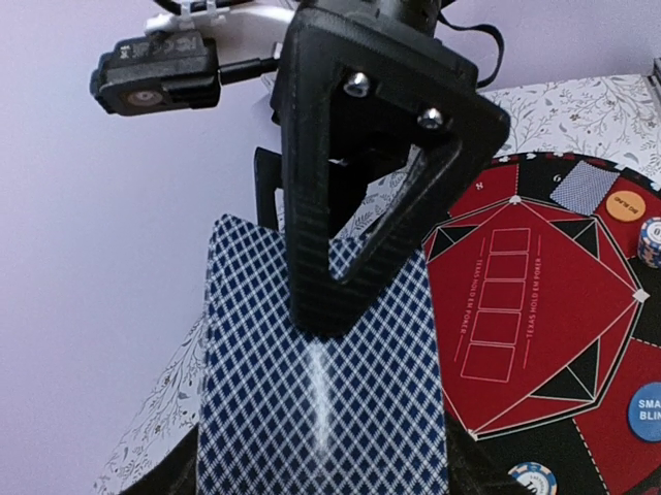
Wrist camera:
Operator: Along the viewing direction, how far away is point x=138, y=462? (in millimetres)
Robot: Looks like 416 millimetres.
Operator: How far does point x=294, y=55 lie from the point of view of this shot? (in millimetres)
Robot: Estimated at 74 millimetres.
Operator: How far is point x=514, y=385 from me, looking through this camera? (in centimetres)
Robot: The depth is 26 centimetres.
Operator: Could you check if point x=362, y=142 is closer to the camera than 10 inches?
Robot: yes
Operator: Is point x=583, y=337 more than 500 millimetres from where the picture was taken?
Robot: no
